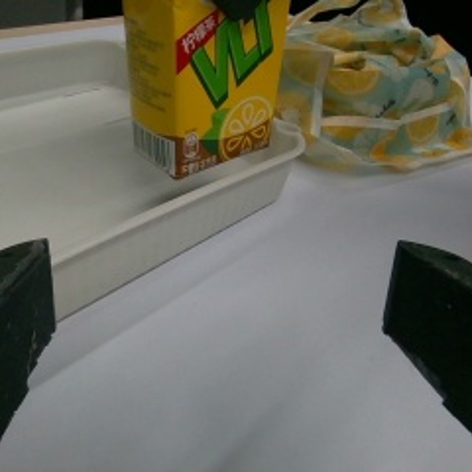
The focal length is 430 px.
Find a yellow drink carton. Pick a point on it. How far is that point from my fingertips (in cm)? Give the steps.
Where the fingertips would meet: at (219, 264), depth ≈ 11.4 cm
Yellow drink carton: at (205, 56), depth ≈ 18.8 cm
Ahead = object depth - fingertip depth = 18.8 - 11.4 = 7.4 cm
Right of the fingertips ≈ 0.0 cm
Down from the fingertips ≈ -8.7 cm
Total distance = sqrt(ahead^2 + right^2 + down^2) = sqrt(7.4^2 + 0.0^2 + (-8.7)^2) = 11.4 cm
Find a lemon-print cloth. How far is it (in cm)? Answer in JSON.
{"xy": [374, 77], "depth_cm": 30.6}
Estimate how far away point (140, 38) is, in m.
0.190
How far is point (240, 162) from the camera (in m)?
0.294
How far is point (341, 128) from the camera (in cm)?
31.1
